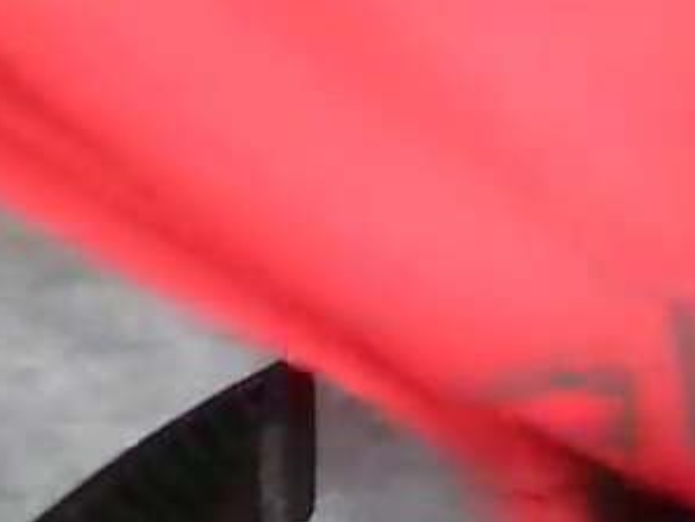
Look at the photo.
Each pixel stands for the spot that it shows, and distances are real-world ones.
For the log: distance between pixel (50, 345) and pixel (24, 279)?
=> 0.8 cm
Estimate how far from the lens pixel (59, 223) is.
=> 11.4 cm
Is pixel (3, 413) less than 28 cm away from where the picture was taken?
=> yep
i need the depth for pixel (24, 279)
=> 11.6 cm
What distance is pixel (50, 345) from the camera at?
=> 11.9 cm
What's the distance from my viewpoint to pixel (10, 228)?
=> 11.4 cm
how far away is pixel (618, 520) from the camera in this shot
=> 10.7 cm
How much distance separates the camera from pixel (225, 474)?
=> 11.0 cm
